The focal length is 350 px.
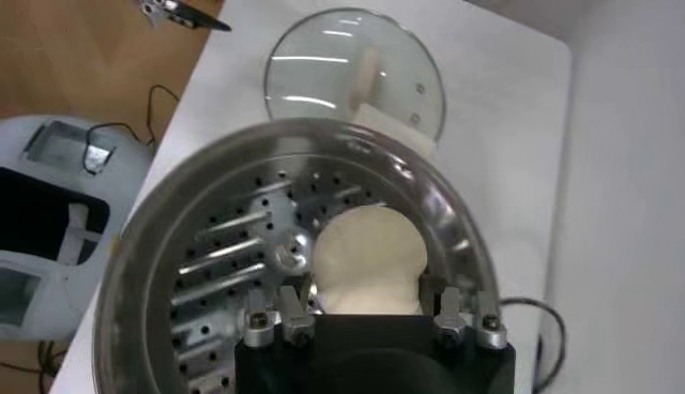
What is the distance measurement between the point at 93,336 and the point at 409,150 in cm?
26.7

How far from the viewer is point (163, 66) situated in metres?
1.270

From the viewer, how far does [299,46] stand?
1.773 ft

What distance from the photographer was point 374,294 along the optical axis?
0.217 meters

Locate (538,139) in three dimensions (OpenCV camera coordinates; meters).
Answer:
(0.323, -0.099, 0.585)

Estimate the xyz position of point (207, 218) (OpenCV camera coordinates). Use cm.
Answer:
(-12.9, 1.9, 32.2)

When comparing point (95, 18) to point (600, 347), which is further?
point (95, 18)

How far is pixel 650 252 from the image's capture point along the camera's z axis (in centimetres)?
40.4

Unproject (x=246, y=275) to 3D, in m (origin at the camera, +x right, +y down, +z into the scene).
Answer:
(-0.091, 0.070, 0.318)

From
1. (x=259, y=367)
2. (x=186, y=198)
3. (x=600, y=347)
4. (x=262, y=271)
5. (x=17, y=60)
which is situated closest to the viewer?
(x=259, y=367)

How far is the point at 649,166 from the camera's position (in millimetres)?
440

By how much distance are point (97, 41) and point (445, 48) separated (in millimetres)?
1293

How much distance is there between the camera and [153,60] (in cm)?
126.9

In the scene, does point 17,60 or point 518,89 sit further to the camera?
point 17,60

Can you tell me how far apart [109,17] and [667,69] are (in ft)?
5.277

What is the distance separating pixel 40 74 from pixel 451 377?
1606 millimetres

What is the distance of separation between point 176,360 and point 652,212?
53.9 centimetres

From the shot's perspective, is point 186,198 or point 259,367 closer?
point 259,367

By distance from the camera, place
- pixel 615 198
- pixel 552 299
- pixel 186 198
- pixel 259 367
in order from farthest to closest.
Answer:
1. pixel 552 299
2. pixel 615 198
3. pixel 186 198
4. pixel 259 367

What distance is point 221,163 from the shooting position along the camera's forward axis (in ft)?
0.951

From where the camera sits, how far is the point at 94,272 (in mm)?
869

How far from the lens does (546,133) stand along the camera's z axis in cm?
59.0

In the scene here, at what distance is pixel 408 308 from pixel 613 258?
381 millimetres
